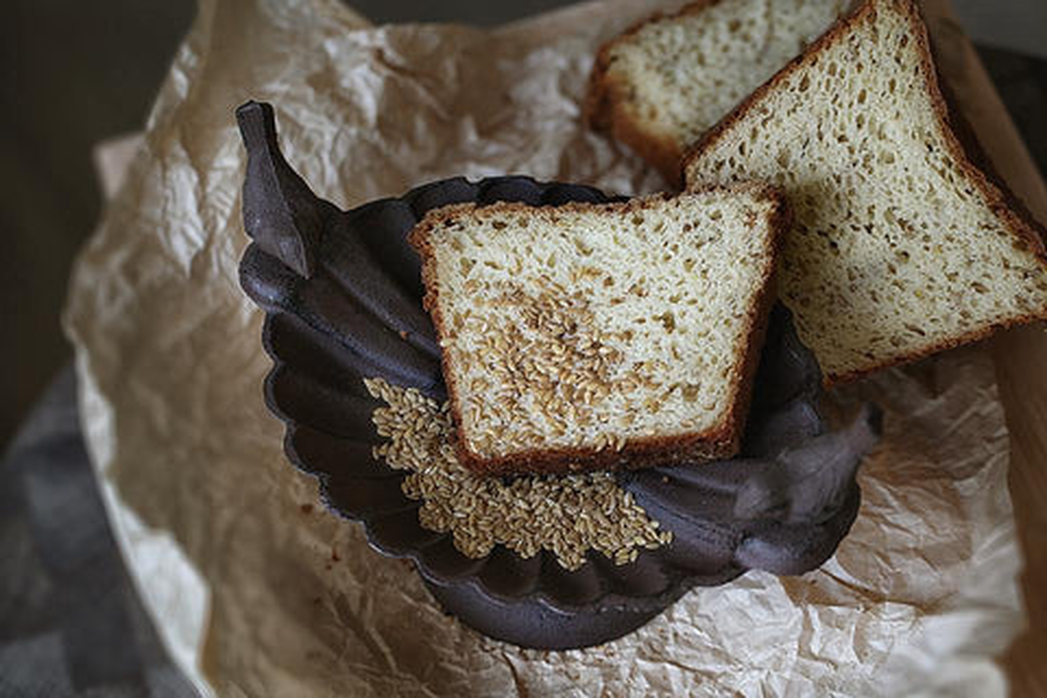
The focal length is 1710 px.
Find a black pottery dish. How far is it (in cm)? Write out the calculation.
Location: (395, 339)
Opposite edges: (243, 273), (805, 570)
Span in pixels = √((805 − 243)² + (570 − 273)²) = 636 px
Actual span ≈ 17.5 cm
Depth = focal length × actual span / span in pixels = 1710 × 17.5 / 636 = 47.1 cm
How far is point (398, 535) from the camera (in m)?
0.460
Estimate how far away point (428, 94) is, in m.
0.565
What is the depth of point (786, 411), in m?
0.470
